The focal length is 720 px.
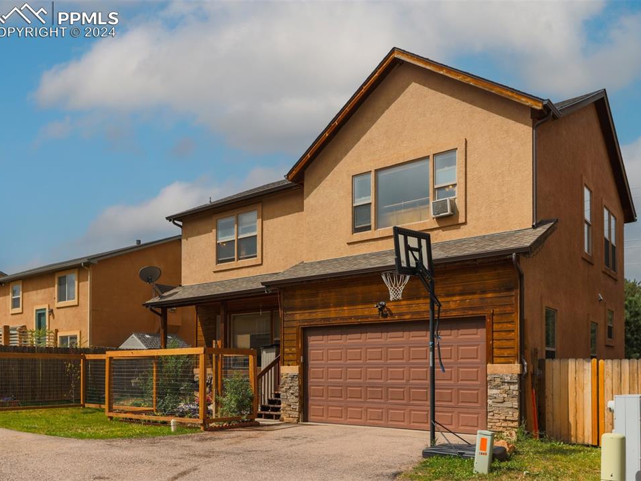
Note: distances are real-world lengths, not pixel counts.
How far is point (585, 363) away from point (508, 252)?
2600 mm

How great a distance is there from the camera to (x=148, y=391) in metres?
18.5

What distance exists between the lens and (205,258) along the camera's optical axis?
24.1 m

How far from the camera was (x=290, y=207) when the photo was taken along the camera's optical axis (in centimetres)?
2153

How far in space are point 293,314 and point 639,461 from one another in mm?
11118

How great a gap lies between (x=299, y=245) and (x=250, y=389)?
5.24 m

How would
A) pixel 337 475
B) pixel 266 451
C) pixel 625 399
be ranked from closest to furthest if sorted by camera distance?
pixel 625 399 < pixel 337 475 < pixel 266 451

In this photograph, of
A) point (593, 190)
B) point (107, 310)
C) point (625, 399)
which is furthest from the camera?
point (107, 310)

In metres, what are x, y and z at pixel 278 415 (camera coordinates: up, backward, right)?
(-4.59, -19.00, -1.11)

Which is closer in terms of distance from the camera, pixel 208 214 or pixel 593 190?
pixel 593 190

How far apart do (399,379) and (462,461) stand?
506 centimetres

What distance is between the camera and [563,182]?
17.3m

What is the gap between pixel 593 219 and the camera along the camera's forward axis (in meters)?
19.8

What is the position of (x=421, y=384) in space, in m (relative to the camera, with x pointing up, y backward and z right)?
(-3.15, -15.79, 2.20)

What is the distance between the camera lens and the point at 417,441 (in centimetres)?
1397

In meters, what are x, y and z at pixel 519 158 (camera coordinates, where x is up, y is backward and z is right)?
(1.75, -15.45, 4.27)

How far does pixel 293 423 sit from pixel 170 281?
16957mm

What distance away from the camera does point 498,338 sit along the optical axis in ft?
46.8

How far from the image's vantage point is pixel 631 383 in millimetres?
13250

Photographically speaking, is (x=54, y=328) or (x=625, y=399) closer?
(x=625, y=399)

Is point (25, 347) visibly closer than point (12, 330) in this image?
Yes

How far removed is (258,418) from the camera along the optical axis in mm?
19423

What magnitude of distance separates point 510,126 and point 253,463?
29.4ft
